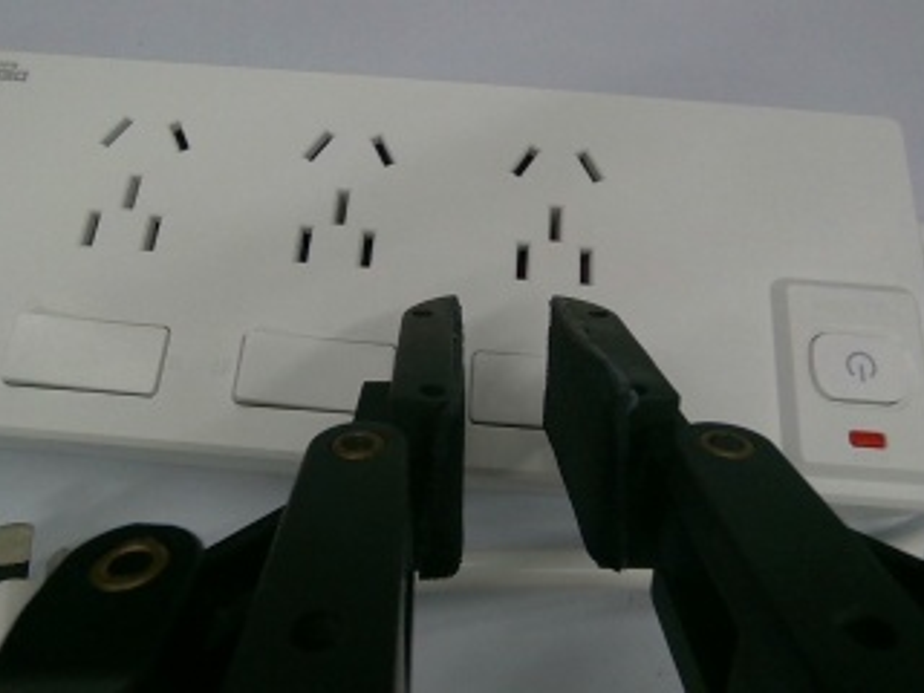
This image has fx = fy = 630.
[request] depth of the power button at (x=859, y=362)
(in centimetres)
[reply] 11.7 centimetres.
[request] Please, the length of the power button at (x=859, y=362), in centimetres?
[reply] 1.8 centimetres.
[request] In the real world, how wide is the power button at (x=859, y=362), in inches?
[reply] 0.5 inches.
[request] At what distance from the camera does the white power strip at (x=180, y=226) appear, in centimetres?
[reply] 12.7 centimetres.
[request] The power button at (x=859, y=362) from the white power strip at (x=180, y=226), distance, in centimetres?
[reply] 13.5 centimetres.
